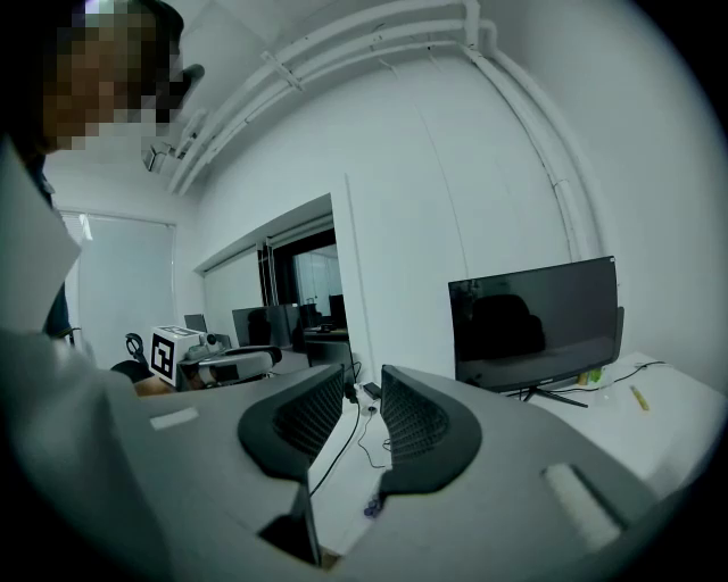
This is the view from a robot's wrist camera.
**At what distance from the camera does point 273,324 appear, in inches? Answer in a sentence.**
That's 29.1 in.

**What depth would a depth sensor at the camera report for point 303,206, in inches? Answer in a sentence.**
That's 37.4 in.

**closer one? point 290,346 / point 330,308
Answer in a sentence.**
That's point 290,346.

